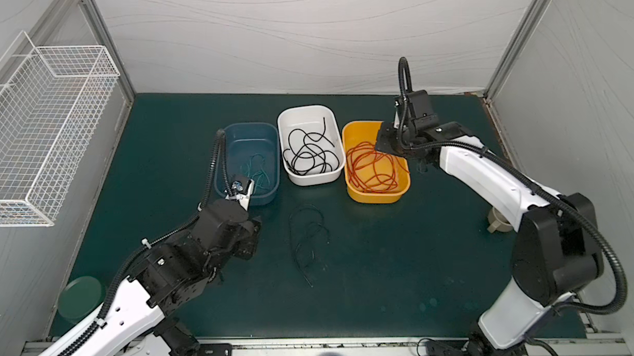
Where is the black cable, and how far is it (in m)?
(299, 254), 0.900 m
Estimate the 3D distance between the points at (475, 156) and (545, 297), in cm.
20.7
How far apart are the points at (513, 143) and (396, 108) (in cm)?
66.6
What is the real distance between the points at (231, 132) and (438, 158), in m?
0.594
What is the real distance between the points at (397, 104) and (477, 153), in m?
0.181
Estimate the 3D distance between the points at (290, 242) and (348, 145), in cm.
33.1
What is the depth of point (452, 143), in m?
0.623
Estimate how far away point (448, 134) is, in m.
0.651
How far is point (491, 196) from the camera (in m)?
0.552
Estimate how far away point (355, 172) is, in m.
1.031
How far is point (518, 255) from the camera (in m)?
0.503
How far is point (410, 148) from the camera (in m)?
0.676
